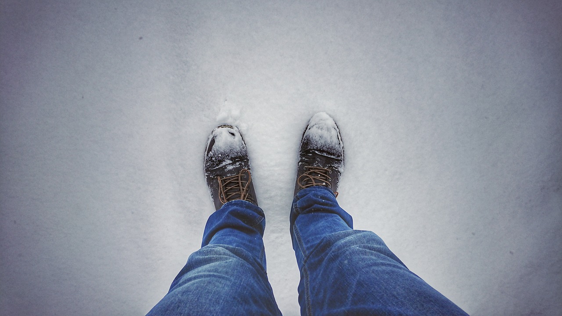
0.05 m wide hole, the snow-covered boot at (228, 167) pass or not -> No.
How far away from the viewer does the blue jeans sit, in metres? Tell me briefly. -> It's roughly 0.513 m from the lens.
